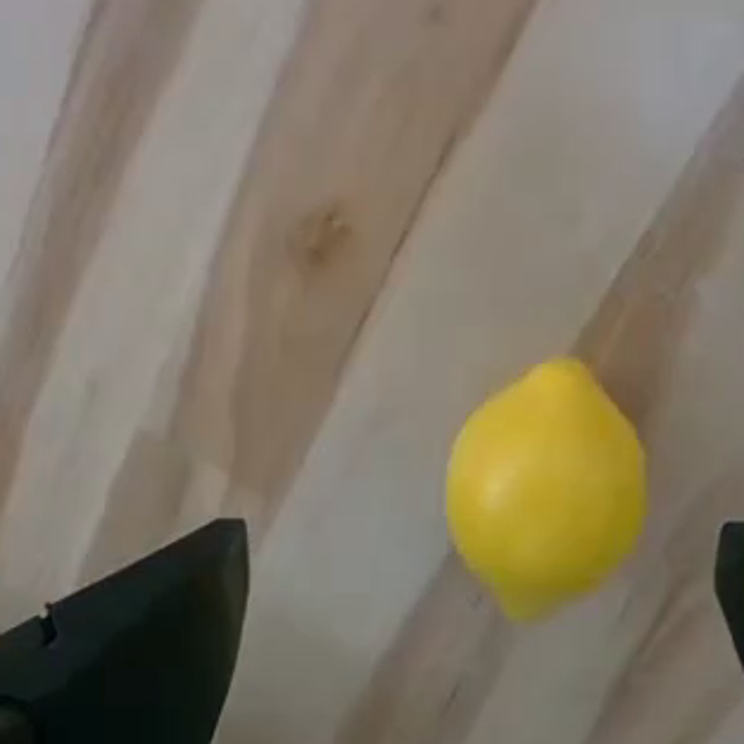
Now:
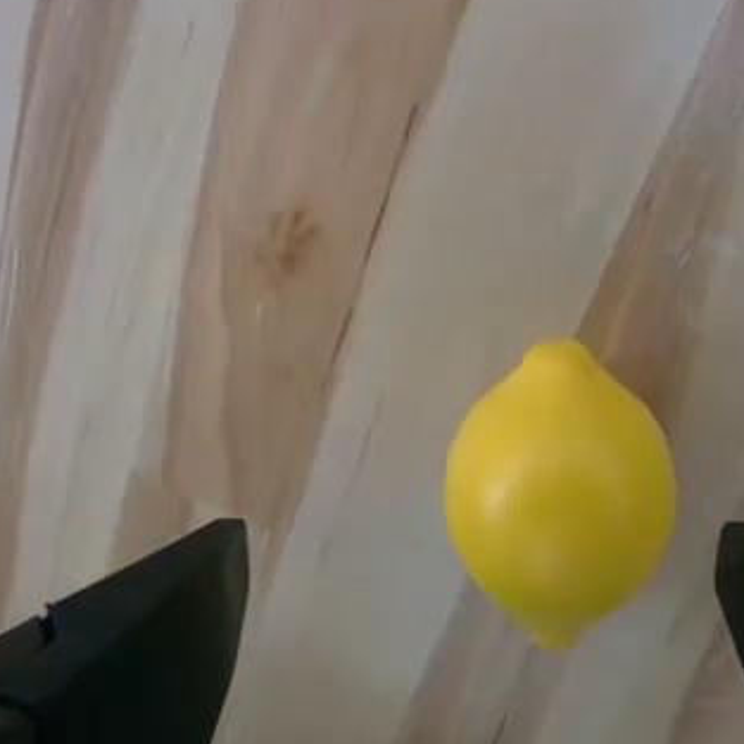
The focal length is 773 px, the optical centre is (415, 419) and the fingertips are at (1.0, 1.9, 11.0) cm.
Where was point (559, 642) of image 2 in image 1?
[529, 618]
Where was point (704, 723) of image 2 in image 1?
[637, 697]
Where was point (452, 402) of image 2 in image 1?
[457, 398]
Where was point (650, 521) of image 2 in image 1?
[625, 521]
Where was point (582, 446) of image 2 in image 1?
[576, 452]
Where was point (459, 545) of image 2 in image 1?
[455, 528]
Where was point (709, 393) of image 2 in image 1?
[681, 416]
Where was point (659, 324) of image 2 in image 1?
[644, 352]
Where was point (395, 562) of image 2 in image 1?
[381, 534]
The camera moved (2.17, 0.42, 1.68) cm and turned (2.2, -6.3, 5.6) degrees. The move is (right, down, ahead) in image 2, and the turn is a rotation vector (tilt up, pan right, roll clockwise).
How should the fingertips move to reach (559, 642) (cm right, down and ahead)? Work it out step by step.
Same point in image 1: (529, 618)
Lens distortion: small
Corrected for the turn = (529, 618) rotated by (-2.2, 6.3, -5.6) degrees = (640, 638)
Parallax in x = 640 - 559 = 81 px
Pixels from centre = 640 - 415 = 225 px
Depth = (focal length × move right - pixels from centre × move ahead) / parallax = (773 × 2.17 - 225 × 1.68) / 81 = (1677.41 - 378) / 81 = 1299.41 / 81 = 16.0 cm
Right of the camera = (x - centre x) × depth / focal length = (559 - 415) × 16.0 / 773 = 3.0 cm
Down from the camera = (y - centre y) × depth / focal length = (642 - 419) × 16.0 / 773 = 4.6 cm
From the fingertips = (right, down, depth) - fingertips = (3.0, 4.6, 16.0) - (1.0, 1.9, 11.0) = (2.0, 2.7, 5.0) cm
Is that point where the fingertips would close? no
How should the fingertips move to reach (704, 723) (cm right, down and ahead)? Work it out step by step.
Same point in image 1: (637, 697)
Lens distortion: small
Corrected for the turn = (637, 697) rotated by (-2.2, 6.3, -5.6) degrees = (766, 715)
Parallax in x = 766 - 704 = 62 px
Pixels from centre = 766 - 415 = 351 px
Depth = (focal length × move right - pixels from centre × move ahead) / parallax = (773 × 2.17 - 351 × 1.68) / 62 = (1677.41 - 589.68) / 62 = 1087.73 / 62 = 17.5 cm
Right of the camera = (x - centre x) × depth / focal length = (704 - 415) × 17.5 / 773 = 6.5 cm
Down from the camera = (y - centre y) × depth / focal length = (723 - 419) × 17.5 / 773 = 6.9 cm
From the fingertips = (right, down, depth) - fingertips = (6.5, 6.9, 17.5) - (1.0, 1.9, 11.0) = (5.5, 5.0, 6.5) cm
Is that point where the fingertips would close? no
